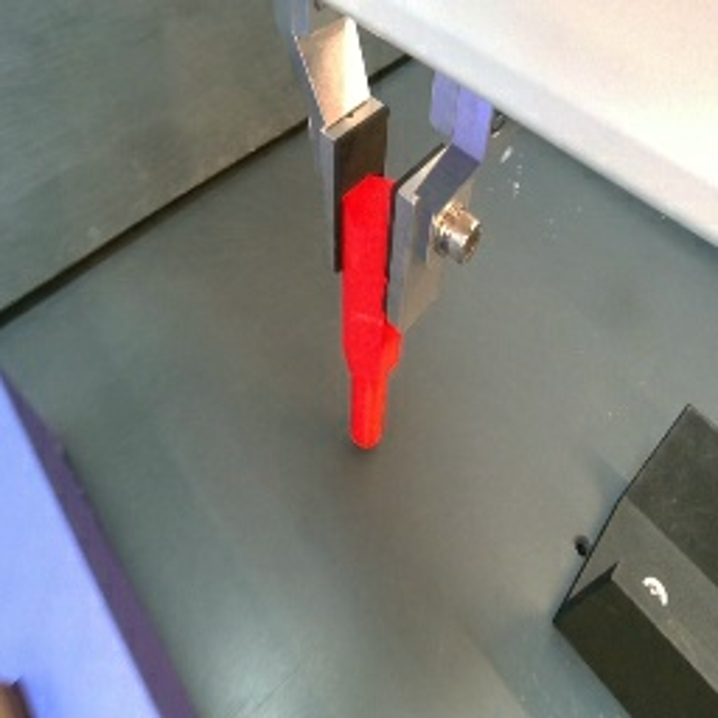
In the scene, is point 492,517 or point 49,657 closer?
point 49,657

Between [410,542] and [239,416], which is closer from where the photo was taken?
[410,542]

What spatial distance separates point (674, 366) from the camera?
24.1 cm

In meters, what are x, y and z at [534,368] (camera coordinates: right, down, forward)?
(0.100, 0.003, 0.238)

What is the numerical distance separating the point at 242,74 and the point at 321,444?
20.6 cm

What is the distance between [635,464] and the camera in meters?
0.214

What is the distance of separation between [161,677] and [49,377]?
145 millimetres

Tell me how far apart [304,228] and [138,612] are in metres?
0.186

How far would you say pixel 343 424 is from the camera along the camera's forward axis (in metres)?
0.219

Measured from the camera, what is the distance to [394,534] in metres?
0.195

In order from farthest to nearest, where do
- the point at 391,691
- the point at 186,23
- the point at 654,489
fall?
the point at 186,23 → the point at 654,489 → the point at 391,691

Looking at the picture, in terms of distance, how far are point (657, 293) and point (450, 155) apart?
0.719ft

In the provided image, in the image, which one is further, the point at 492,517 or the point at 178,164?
the point at 178,164

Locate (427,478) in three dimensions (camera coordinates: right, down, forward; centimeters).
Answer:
(3.6, 4.1, 20.7)

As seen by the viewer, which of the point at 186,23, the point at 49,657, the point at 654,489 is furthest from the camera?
the point at 186,23

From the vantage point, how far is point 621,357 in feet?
0.796

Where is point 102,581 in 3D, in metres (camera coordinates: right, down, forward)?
(-0.079, 0.053, 0.139)

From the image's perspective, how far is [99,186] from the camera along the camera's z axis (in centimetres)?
25.6

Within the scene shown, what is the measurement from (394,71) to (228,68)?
15.0 cm

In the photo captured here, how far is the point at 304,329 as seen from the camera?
245 millimetres

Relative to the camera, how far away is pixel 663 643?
0.135 metres

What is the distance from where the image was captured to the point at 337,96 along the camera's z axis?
13.3 cm

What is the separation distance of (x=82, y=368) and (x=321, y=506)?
0.456ft
